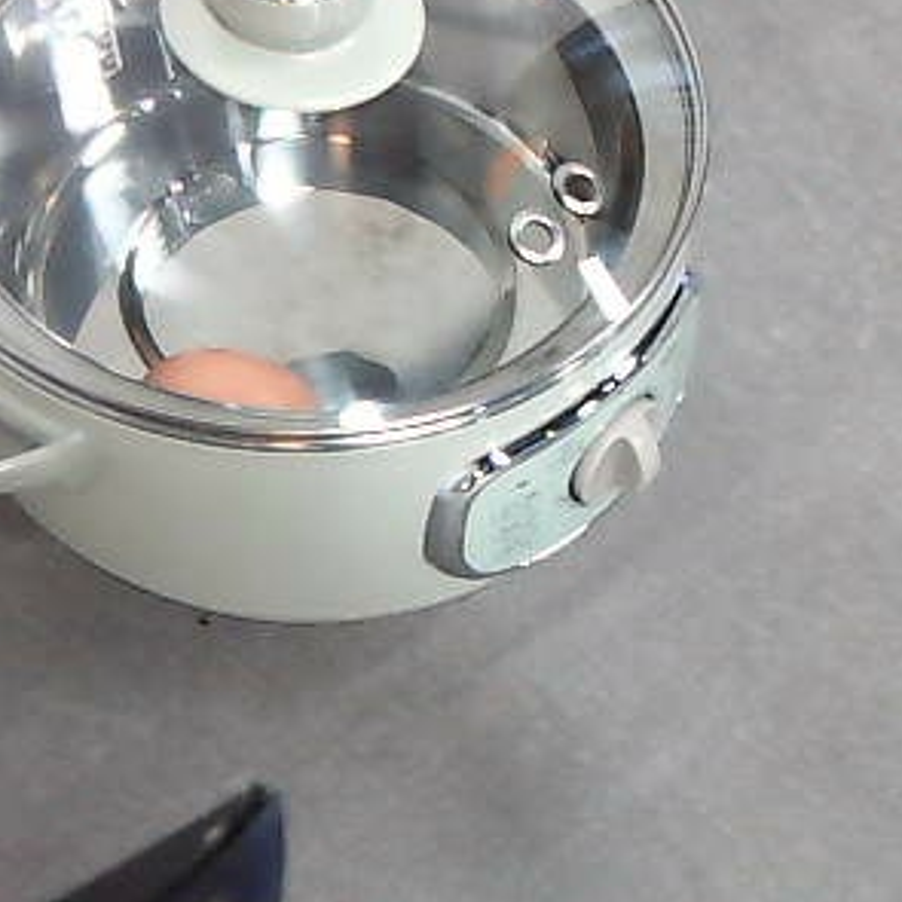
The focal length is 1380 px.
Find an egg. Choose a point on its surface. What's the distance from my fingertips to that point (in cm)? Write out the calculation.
Where the fingertips would meet: at (654, 826), depth ≈ 13.3 cm
Egg: at (236, 377), depth ≈ 41.9 cm
Forward = object depth − fingertip depth = 41.9 − 13.3 = 28.6 cm
Right of the fingertips ≈ -12.6 cm
Down from the fingertips ≈ -7.8 cm
Distance = √(forward² + right² + down²) = √(28.6² + (-12.6)² + (-7.8)²) = 32.2 cm
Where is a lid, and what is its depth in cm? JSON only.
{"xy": [337, 41], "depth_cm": 36.6}
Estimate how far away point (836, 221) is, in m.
0.59
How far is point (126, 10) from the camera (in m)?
0.46
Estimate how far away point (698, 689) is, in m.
0.49
